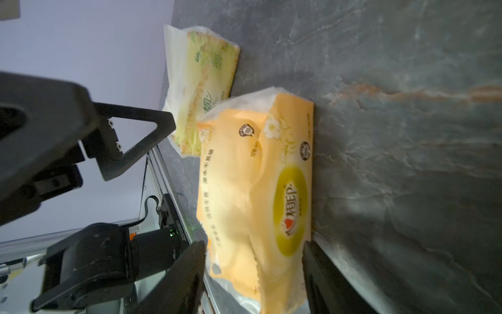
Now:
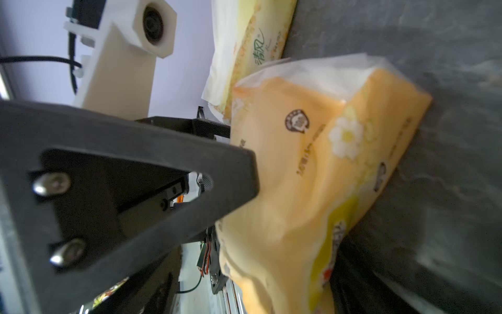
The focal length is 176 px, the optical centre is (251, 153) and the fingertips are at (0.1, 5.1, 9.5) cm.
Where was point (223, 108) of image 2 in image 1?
[181, 145]
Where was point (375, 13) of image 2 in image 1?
[282, 65]
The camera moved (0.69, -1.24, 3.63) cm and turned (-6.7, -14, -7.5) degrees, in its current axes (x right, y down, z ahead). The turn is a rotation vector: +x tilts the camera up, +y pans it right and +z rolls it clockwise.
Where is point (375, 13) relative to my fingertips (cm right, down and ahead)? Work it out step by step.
Same point in image 1: (282, 65)
Lens distortion: small, but non-square pixels can throw off triangulation
Depth by eye ≈ 8.1 cm
Right of the camera ≈ 5.8 cm
Down from the camera ≈ -6.0 cm
Offset = (right, down, depth) - fingertips = (5.8, -6.0, 8.1) - (0.1, 5.1, 9.5) = (5.7, -11.1, -1.4) cm
Would the fingertips close on that exact spot? no
